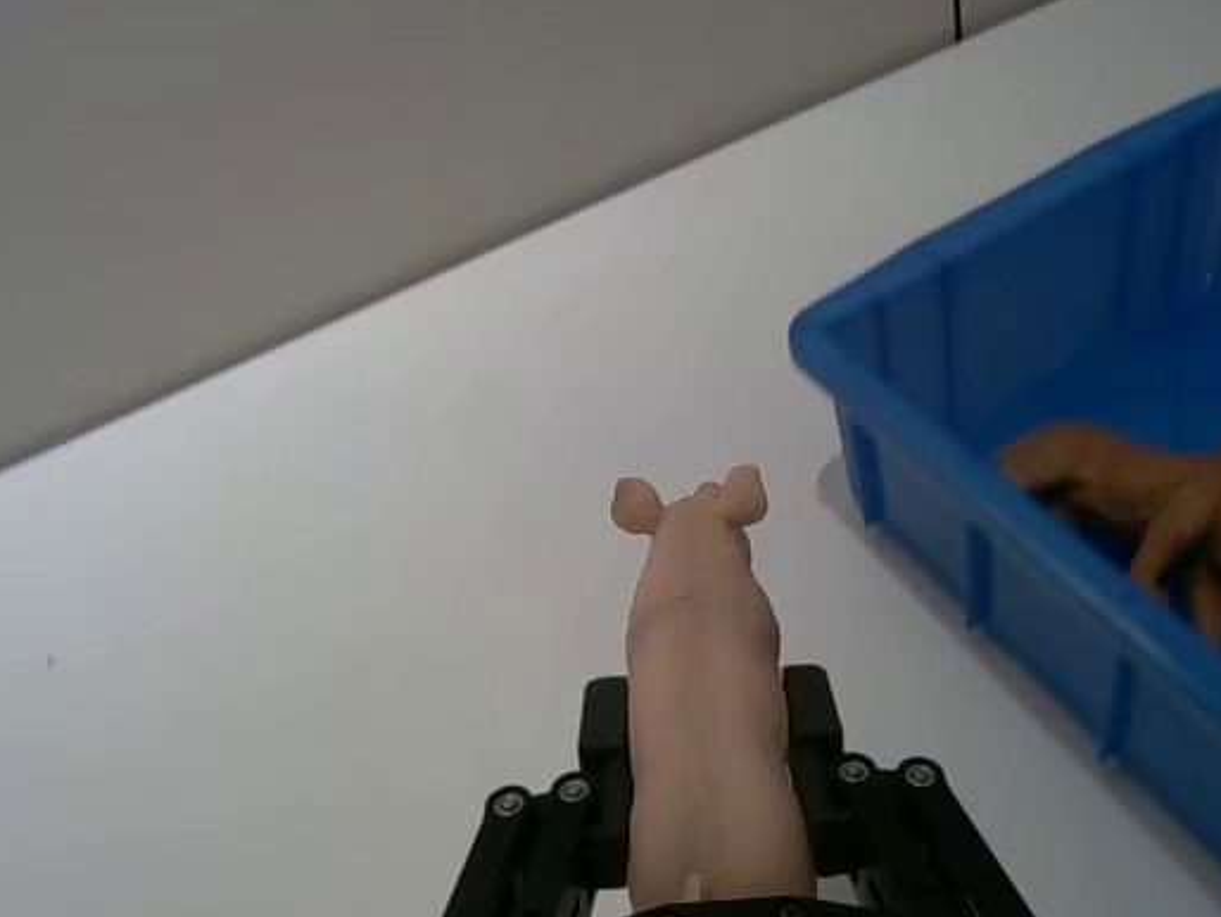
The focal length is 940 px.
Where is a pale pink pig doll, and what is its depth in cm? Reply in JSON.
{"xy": [718, 832], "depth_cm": 14.1}
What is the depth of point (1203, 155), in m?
0.289
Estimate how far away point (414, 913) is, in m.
0.225
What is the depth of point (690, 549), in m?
0.172
